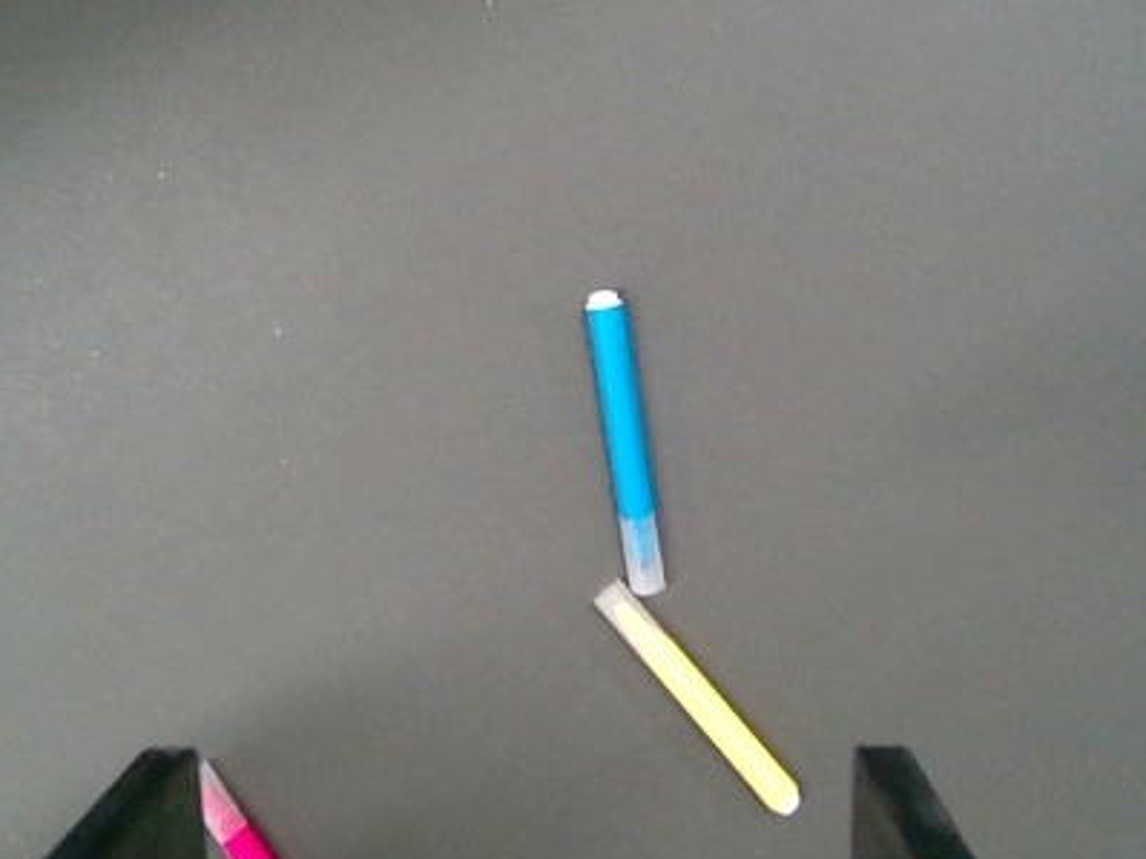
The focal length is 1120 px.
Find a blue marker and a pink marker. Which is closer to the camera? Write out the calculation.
Blue marker: pixel (607, 320), depth ≈ 46.6 cm
Pink marker: pixel (236, 837), depth ≈ 51.9 cm
Comparison: 46.6 < 51.9
Closer: blue marker
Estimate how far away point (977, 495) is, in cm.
48.3
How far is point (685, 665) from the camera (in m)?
0.492
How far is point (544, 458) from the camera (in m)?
0.489
